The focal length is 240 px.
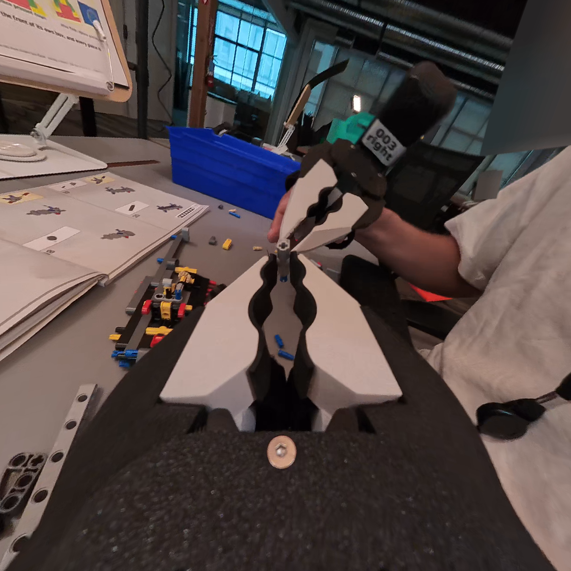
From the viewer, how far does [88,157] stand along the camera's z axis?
474 millimetres

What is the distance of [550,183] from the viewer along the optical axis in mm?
287

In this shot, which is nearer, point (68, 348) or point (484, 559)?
point (484, 559)

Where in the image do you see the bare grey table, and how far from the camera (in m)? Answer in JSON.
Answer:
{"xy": [77, 355], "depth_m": 0.178}

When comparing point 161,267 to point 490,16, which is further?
point 490,16

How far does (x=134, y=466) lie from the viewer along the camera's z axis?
0.157ft

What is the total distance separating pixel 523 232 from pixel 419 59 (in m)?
6.632

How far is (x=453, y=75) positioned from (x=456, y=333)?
6707 mm

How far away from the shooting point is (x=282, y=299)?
31.0 centimetres

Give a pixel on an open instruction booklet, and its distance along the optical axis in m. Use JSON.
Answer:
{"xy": [77, 222], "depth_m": 0.294}

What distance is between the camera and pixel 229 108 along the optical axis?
15.494 feet

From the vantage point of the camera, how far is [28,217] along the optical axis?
27.3 centimetres

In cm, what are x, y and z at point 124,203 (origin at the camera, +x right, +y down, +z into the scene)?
(-25.0, -12.7, 37.3)

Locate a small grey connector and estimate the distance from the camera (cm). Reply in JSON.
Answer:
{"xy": [283, 258], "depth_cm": 13.7}

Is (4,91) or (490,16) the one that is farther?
(490,16)

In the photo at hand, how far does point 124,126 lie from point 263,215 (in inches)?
173.08

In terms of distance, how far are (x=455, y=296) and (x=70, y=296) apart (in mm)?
526

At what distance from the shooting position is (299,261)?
4.86 inches

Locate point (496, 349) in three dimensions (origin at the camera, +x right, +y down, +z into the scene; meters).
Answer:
(0.223, 0.068, 0.253)

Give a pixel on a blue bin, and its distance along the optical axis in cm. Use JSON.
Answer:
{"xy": [228, 166], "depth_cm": 47.6}

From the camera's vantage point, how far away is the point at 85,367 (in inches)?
6.81

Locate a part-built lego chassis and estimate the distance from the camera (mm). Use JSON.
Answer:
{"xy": [160, 309], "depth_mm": 212}
